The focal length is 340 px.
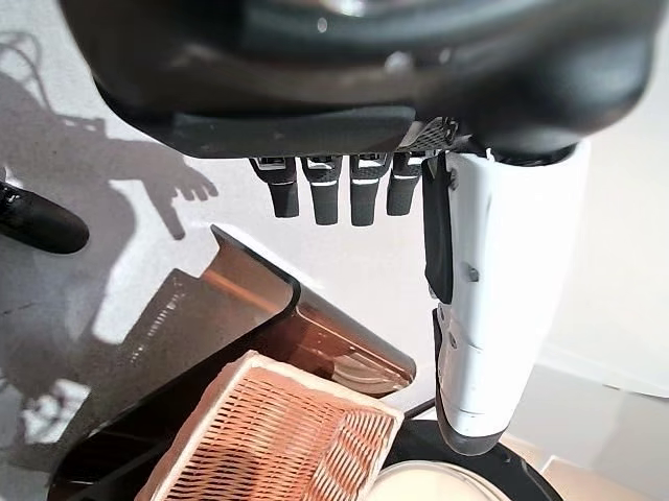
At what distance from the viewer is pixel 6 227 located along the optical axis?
348 millimetres

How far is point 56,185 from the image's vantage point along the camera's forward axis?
0.402 metres

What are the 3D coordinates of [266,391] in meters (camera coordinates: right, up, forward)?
(-0.072, -0.137, 0.312)

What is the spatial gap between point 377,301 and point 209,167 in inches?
18.42

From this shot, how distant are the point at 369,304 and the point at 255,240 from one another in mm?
320

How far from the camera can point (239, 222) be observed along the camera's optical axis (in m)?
0.555

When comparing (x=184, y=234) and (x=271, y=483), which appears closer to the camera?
(x=271, y=483)

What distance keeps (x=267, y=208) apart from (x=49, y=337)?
13.24 inches

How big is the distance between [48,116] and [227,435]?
0.412 meters

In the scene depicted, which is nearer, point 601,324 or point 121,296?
point 121,296

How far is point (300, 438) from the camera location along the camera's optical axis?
1.159 ft

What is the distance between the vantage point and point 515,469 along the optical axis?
1.492 feet

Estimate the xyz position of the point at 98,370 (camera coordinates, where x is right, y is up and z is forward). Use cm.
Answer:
(-32.3, -16.5, 44.3)

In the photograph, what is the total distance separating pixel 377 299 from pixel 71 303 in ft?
1.841

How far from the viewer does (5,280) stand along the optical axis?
37.9cm

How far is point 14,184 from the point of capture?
0.377m

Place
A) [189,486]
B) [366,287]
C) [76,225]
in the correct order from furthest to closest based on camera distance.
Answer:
[366,287] > [76,225] > [189,486]

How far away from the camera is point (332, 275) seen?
693 millimetres

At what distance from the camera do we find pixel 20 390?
0.395 metres

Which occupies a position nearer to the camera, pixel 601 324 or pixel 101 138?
pixel 101 138

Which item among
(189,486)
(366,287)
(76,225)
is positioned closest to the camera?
(189,486)

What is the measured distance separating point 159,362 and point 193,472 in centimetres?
24.7

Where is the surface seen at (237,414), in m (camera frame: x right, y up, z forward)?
(-0.094, -0.151, 0.298)
